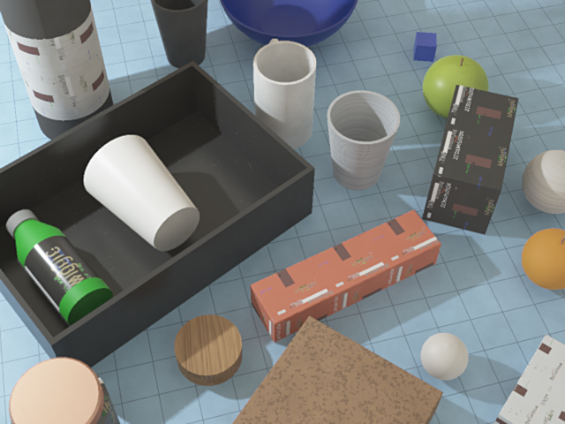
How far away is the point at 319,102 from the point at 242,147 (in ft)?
0.40

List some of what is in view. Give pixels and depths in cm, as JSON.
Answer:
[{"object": "ball", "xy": [444, 356], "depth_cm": 72.1}, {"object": "cube", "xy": [425, 46], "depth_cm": 98.4}]

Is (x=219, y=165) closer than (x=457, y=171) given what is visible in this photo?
No

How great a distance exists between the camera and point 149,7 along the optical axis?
3.471 feet

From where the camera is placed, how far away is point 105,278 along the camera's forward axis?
0.81 m

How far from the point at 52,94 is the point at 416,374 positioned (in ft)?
1.53

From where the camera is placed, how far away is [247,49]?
101.2cm

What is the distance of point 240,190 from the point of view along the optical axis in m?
0.88

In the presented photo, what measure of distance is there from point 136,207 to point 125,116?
0.427ft

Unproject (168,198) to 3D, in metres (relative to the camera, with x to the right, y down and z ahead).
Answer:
(-0.110, -0.013, 0.783)

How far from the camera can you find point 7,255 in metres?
0.82

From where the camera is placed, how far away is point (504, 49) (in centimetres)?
101.8

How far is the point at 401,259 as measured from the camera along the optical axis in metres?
0.79

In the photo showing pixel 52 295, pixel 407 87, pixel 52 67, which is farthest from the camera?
pixel 407 87

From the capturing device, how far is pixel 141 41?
1.02m

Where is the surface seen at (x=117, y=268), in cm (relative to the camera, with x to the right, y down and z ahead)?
(-16.6, 5.7, 81.6)

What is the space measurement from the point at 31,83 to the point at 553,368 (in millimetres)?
589

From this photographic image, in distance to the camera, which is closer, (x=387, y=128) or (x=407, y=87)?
(x=387, y=128)
